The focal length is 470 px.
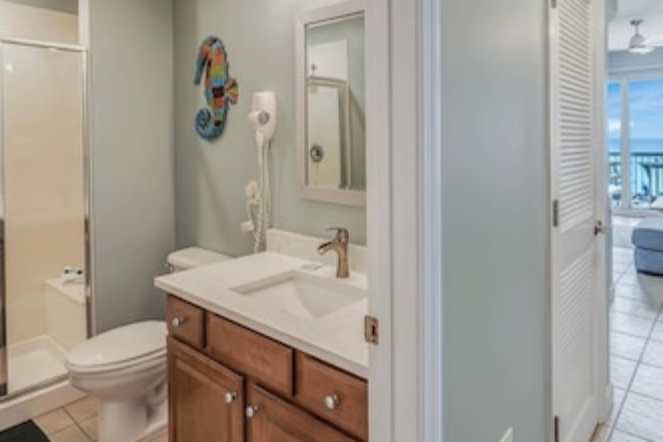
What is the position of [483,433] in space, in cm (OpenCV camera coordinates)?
(38, 50, 123)

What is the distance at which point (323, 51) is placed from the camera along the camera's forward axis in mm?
1965

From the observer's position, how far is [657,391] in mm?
2445

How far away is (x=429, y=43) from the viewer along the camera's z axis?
2.83 ft

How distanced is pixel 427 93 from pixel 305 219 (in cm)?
135

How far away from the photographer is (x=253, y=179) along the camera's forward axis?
2.40 meters

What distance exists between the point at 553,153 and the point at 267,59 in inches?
55.3

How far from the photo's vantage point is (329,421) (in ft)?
4.21

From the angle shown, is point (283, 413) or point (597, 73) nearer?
point (283, 413)

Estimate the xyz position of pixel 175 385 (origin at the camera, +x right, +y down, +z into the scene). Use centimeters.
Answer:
(-55, 57, 188)

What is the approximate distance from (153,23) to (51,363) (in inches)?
78.8

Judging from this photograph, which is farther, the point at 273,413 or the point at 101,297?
the point at 101,297

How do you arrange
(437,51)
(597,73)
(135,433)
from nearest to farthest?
1. (437,51)
2. (597,73)
3. (135,433)

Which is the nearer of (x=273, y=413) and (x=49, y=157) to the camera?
(x=273, y=413)

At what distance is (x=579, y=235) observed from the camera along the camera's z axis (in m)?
1.81

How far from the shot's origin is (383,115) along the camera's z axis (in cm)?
92

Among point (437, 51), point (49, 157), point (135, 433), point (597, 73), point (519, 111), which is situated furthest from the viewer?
point (49, 157)

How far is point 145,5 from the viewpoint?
2.67 meters

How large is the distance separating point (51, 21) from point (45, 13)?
0.06 meters

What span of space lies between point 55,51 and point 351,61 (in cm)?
173

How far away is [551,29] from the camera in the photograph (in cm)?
140

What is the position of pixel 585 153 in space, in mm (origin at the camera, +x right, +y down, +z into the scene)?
(1034, -284, 1816)

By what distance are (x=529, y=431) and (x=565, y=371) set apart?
1.21 feet
